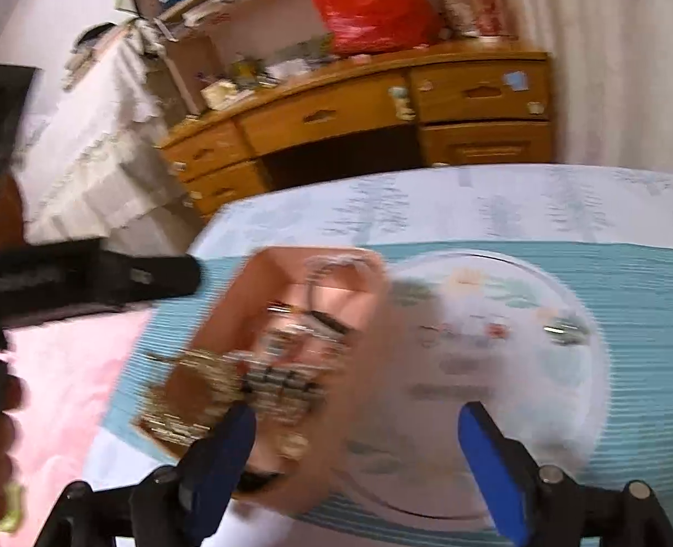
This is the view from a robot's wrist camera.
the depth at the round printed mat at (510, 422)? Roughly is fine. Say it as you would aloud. Sixteen centimetres
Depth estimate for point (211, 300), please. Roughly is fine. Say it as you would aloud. Thirty-three centimetres
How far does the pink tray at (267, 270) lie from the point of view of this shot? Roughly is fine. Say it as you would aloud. Twenty-nine centimetres
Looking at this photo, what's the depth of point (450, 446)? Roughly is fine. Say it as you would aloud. Sixteen centimetres
